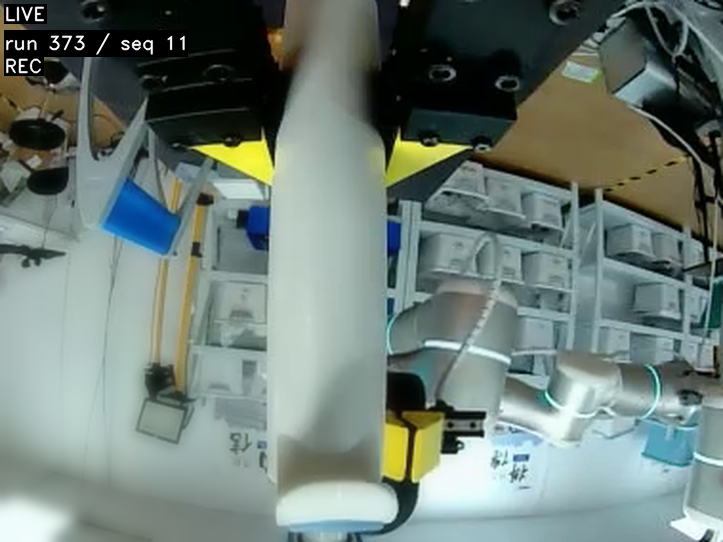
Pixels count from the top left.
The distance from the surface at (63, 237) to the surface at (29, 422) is 1.71 meters.
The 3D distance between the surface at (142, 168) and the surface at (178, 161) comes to 2.14 meters.
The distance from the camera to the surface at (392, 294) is 2.26 meters.
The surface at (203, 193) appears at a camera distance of 2.04 meters.
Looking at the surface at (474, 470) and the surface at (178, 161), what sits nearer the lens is the surface at (178, 161).
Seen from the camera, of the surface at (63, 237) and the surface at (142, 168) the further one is the surface at (142, 168).
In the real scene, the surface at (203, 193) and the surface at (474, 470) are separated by 2.70 meters, point to point.
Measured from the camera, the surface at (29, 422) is 2.32 meters away.
